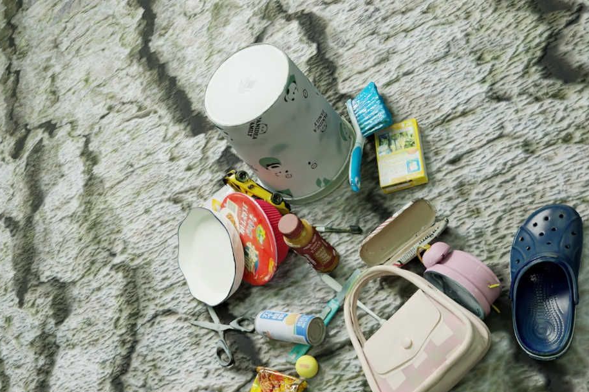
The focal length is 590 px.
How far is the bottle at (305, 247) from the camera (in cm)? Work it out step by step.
Edges: (280, 219), (336, 267)
Physical size across the view ≈ 13.7 cm
Size in pixels = √((336 − 280)² + (267 − 219)²) = 74 px
Distance = focal length × physical size / size in pixels = 590 × 13.7 / 74 = 109.2 cm
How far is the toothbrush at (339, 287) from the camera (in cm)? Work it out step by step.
Edges: (321, 274), (383, 323)
Physical size across the view ≈ 14.5 cm
Size in pixels = √((383 − 321)² + (323 − 274)²) = 79 px
Distance = focal length × physical size / size in pixels = 590 × 14.5 / 79 = 108.3 cm
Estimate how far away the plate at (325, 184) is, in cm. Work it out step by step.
Edges: (352, 129), (286, 201)
Physical size across the view ≈ 21.2 cm
Size in pixels = √((352 − 286)² + (201 − 129)²) = 98 px
Distance = focal length × physical size / size in pixels = 590 × 21.2 / 98 = 127.6 cm
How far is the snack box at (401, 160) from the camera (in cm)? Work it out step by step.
Edges: (393, 123), (405, 189)
Physical size across the view ≈ 13.1 cm
Size in pixels = √((405 − 393)² + (189 − 123)²) = 67 px
Distance = focal length × physical size / size in pixels = 590 × 13.1 / 67 = 115.4 cm
